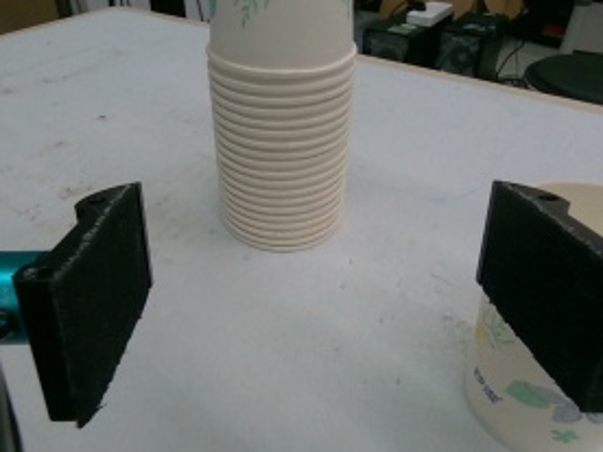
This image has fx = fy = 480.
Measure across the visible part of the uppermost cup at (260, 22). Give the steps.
Actual size ~ 6.1 cm
Edge pixels: (210, 22), (350, 22)
Size in the image = 350 - 210 = 140 px
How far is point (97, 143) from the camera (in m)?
0.366
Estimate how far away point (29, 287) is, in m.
0.069
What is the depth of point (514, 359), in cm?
15.4
